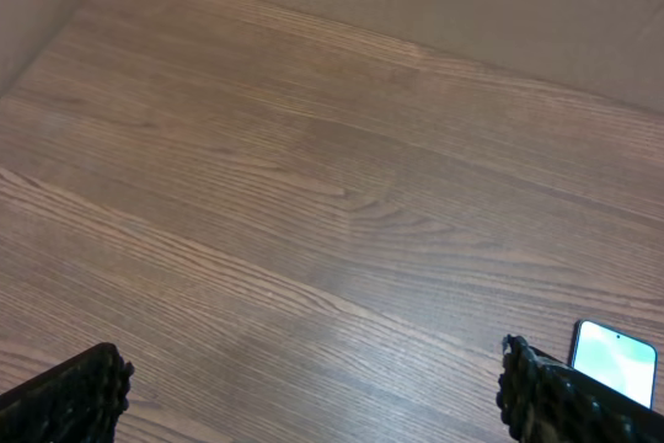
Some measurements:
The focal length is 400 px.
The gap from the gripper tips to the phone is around 0.431 m.
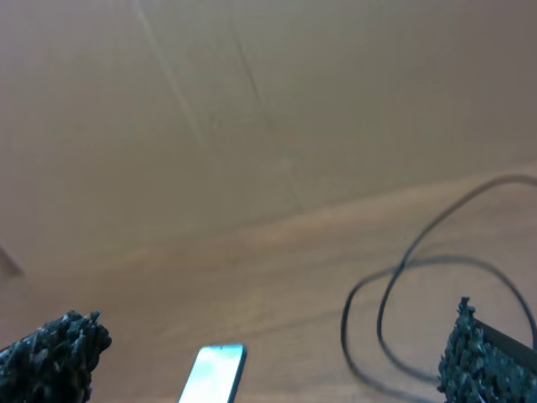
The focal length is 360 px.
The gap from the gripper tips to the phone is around 0.425 m.
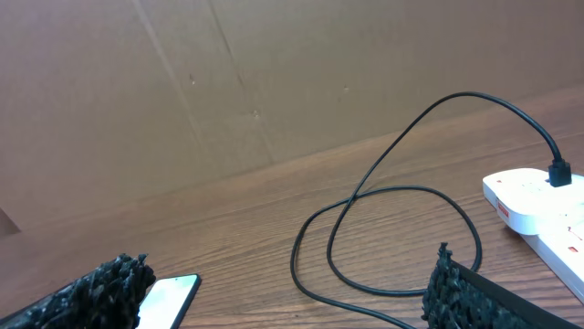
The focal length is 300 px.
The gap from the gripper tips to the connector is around 0.283 m.
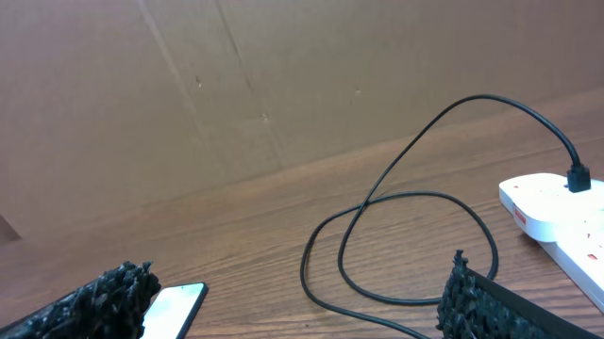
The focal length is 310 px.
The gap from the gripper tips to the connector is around 0.281 m.
